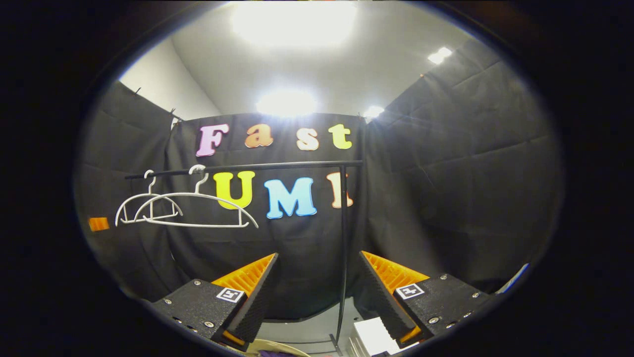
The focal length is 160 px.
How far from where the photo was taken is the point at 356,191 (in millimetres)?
1243

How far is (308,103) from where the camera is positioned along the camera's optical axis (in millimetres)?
3255

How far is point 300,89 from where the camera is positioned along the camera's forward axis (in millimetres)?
2707

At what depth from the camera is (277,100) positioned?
302.5cm

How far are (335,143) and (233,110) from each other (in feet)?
10.580

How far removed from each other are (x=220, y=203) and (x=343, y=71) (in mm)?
2966

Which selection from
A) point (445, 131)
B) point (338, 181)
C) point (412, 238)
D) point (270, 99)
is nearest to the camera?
point (445, 131)

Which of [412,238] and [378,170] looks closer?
[412,238]

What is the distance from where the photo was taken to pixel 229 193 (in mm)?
1048

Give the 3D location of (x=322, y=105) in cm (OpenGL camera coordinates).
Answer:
(11.1, 207.2, -337.4)

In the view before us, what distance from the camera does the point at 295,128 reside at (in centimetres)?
131.3

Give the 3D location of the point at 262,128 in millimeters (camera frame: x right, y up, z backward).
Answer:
(-482, 526, -1244)

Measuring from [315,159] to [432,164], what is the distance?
862 mm

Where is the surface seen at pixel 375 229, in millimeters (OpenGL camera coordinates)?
(405, -381, -1031)

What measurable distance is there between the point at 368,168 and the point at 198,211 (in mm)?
1417

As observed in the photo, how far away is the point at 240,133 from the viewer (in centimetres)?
118.8

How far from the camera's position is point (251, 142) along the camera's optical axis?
119.5 cm

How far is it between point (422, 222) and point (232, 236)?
1240mm

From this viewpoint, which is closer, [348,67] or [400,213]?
[400,213]

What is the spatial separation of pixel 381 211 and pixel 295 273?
810 millimetres

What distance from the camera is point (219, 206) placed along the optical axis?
100.0 centimetres

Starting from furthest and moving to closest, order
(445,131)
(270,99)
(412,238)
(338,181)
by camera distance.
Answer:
(270,99)
(338,181)
(412,238)
(445,131)
